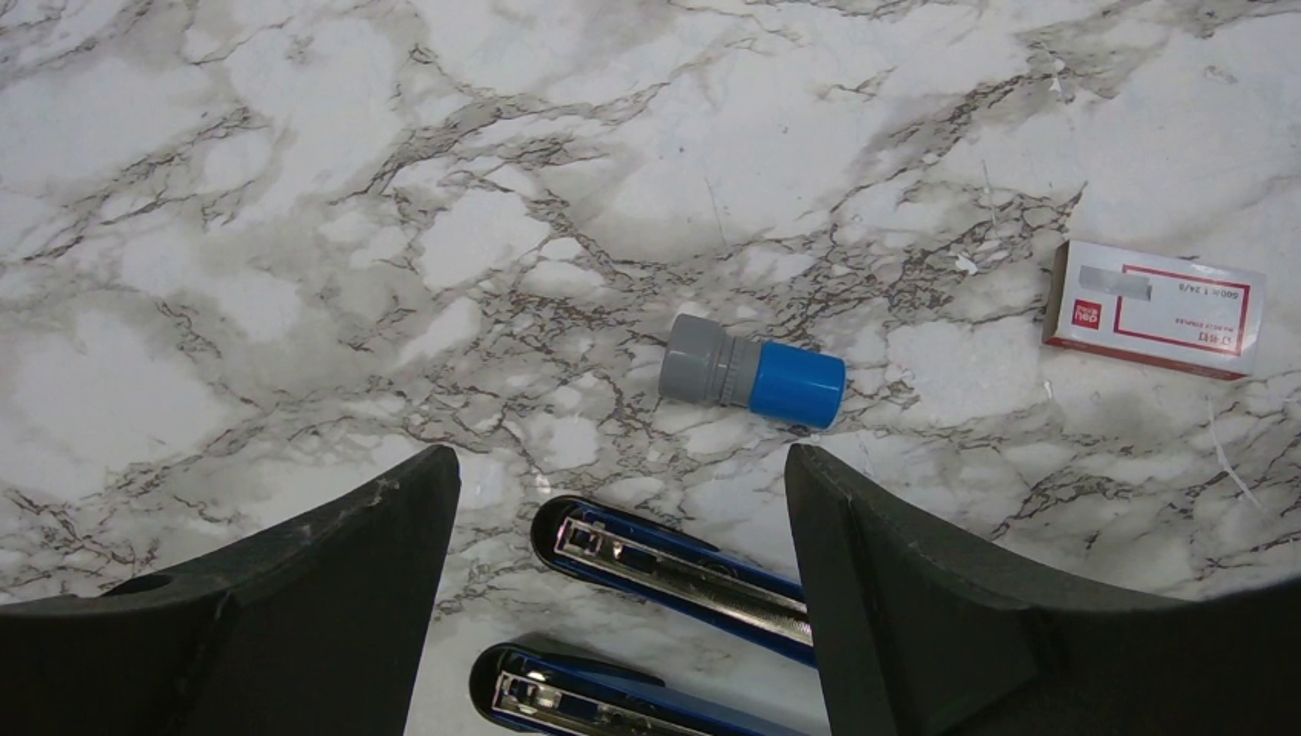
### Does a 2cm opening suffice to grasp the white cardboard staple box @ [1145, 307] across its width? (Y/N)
N

